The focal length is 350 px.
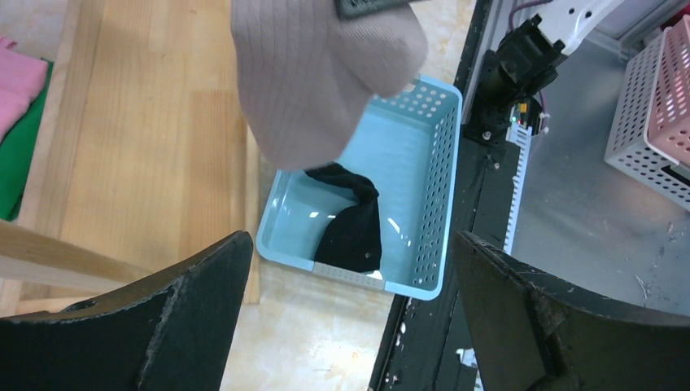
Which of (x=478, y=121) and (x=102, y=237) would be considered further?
(x=478, y=121)

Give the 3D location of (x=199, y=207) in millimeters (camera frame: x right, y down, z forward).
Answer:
(-189, 15, 439)

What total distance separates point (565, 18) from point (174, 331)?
543 mm

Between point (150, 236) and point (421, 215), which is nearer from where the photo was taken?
point (150, 236)

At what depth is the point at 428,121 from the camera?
1.784ft

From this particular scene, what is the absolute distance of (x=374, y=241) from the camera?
461 millimetres

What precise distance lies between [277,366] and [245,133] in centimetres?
29.9

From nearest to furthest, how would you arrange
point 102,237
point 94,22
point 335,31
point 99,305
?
point 99,305, point 335,31, point 102,237, point 94,22

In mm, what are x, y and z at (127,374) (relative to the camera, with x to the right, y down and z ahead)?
(-44, 35, 68)

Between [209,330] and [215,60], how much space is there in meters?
0.497

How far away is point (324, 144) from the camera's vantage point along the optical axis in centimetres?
22.9

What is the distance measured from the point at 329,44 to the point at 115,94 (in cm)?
43.0

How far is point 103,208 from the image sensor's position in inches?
16.32

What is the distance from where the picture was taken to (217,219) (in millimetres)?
439

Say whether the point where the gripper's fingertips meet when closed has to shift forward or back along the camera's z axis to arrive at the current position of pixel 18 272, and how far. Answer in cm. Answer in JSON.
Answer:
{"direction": "forward", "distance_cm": 3.6}

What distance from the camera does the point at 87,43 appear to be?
0.459 meters

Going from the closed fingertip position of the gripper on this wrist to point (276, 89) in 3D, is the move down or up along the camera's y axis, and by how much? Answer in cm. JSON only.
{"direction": "up", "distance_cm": 7.8}

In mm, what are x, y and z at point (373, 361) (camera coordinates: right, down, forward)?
(27, 202, 427)

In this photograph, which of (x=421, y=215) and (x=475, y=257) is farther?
(x=421, y=215)

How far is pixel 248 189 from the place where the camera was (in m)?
0.412

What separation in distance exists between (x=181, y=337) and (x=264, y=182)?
39.2 cm

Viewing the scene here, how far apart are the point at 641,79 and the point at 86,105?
89.5cm

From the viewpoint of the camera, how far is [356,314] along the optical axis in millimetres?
441

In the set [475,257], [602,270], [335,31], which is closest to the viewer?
[475,257]

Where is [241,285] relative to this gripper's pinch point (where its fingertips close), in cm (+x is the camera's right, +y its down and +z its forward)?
(-4.3, 1.6, -1.1)

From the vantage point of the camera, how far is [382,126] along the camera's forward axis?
54.0 centimetres

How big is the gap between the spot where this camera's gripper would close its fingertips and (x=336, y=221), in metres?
0.303
